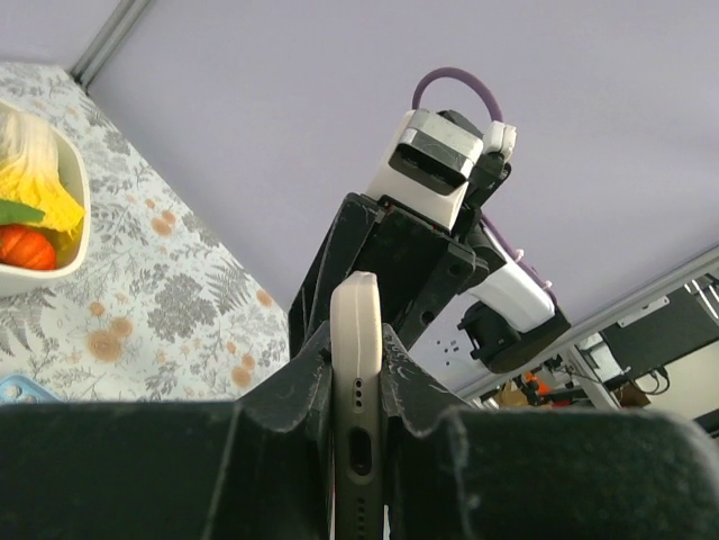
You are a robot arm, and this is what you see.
> Find which of the spot at (x=488, y=18) and the spot at (x=197, y=221) lies farther from the camera.
A) the spot at (x=488, y=18)
B) the spot at (x=197, y=221)
B
> Need depth of the spot at (x=488, y=240) from the camera.
A) 39.9 cm
B) 182.3 cm
C) 66.2 cm
D) 109.9 cm
A
> Quick check: how far is the spot at (x=197, y=221) from the spot at (x=475, y=223)?
A) 38.1 cm
B) 22.0 cm
C) 66.2 cm
D) 114.9 cm
C
> In terms of depth, which comes first from the camera: the spot at (x=148, y=510) or the spot at (x=489, y=342)?
A) the spot at (x=148, y=510)
B) the spot at (x=489, y=342)
A
